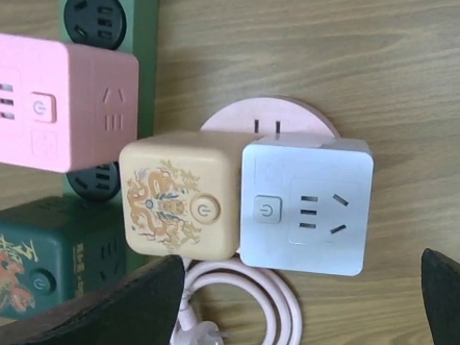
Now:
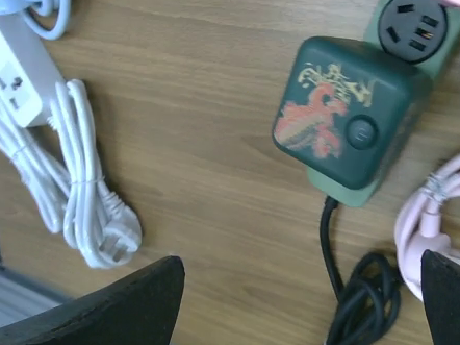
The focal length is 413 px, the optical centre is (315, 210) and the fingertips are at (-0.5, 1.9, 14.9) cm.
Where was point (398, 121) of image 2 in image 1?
[70, 262]
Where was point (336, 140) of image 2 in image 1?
[27, 294]
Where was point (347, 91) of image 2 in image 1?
[16, 253]
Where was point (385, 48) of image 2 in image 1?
[80, 194]
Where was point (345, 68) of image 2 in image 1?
[6, 236]
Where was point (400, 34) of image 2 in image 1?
[86, 182]
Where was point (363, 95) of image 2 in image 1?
[30, 253]
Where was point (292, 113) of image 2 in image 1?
out of view
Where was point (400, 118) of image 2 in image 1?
[70, 259]
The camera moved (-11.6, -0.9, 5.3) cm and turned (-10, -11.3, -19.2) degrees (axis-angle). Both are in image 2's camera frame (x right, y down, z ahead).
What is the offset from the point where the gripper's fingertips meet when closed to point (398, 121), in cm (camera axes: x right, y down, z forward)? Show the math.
In image 1: (70, 262)
Lens distortion: small
With the camera's turn undone = (70, 262) rotated by (10, 11.3, 19.2) degrees = (175, 125)
Parallax in x = 175 − 398 = -223 px
Pixels from centre = 175 − 315 = -140 px
Depth = (focal length × move right − pixels from centre × move ahead) ÷ parallax = (413 × (-11.6) − (-140) × 5.3) ÷ (-223) = (-4790.8 − (-742)) ÷ (-223) = -4048.8 ÷ (-223) = 18.2 cm
Right of the camera = (x − centre x) × depth ÷ focal length = (398 − 315) × 18.2 ÷ 413 = 3.7 cm
Down from the camera = (y − centre y) × depth ÷ focal length = (121 − 210) × 18.2 ÷ 413 = -3.9 cm
From the fingertips = (right, down, depth) − fingertips = (3.7, -3.9, 18.2) − (-0.5, 1.9, 14.9) = (4.2, -5.8, 3.3) cm
Would the fingertips close on that exact spot? no
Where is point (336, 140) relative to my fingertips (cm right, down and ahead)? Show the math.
In image 1: (27, 294)
Lens distortion: small
With the camera's turn undone = (27, 294) rotated by (10, 11.3, 19.2) degrees = (135, 141)
Parallax in x = 135 − 336 = -201 px
Pixels from centre = 135 − 315 = -180 px
Depth = (focal length × move right − pixels from centre × move ahead) ÷ parallax = (413 × (-11.6) − (-180) × 5.3) ÷ (-201) = (-4790.8 − (-954)) ÷ (-201) = -3836.8 ÷ (-201) = 19.1 cm
Right of the camera = (x − centre x) × depth ÷ focal length = (336 − 315) × 19.1 ÷ 413 = 1.0 cm
Down from the camera = (y − centre y) × depth ÷ focal length = (140 − 210) × 19.1 ÷ 413 = -3.2 cm
From the fingertips = (right, down, depth) − fingertips = (1.0, -3.2, 19.1) − (-0.5, 1.9, 14.9) = (1.5, -5.1, 4.2) cm
Would the fingertips close on that exact spot? no
